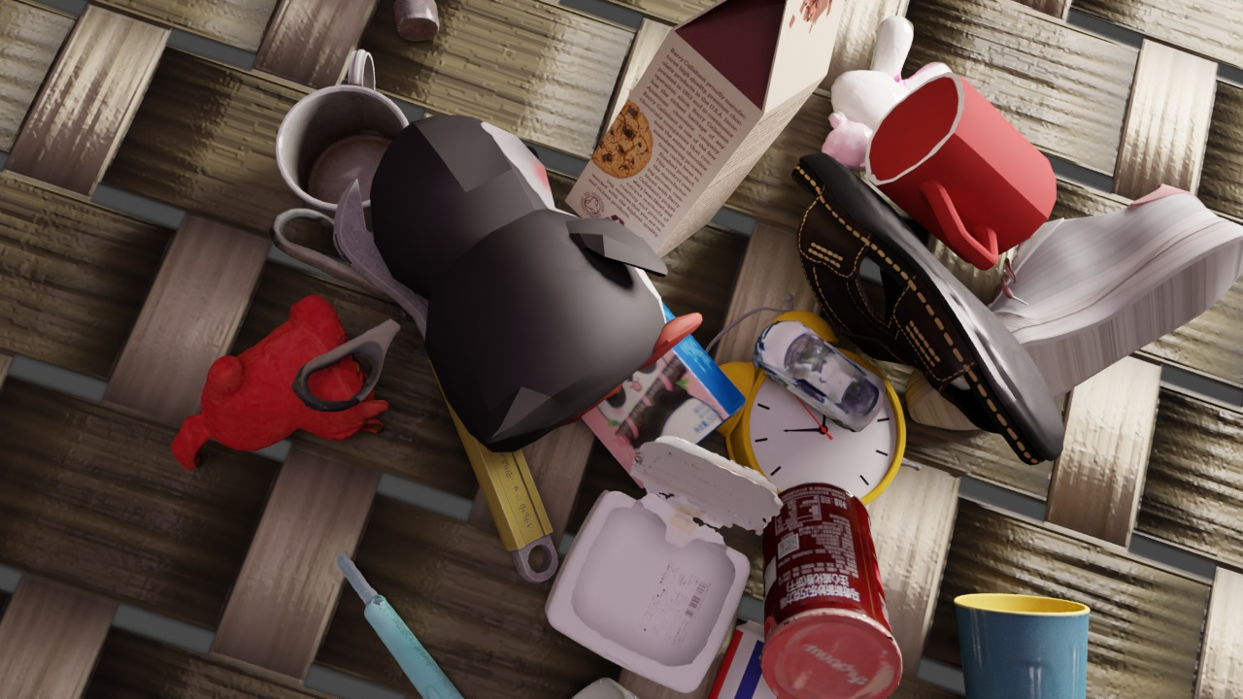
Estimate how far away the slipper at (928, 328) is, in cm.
54.9
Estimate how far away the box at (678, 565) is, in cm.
52.6
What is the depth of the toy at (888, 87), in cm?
64.7
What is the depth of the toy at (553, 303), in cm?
48.8
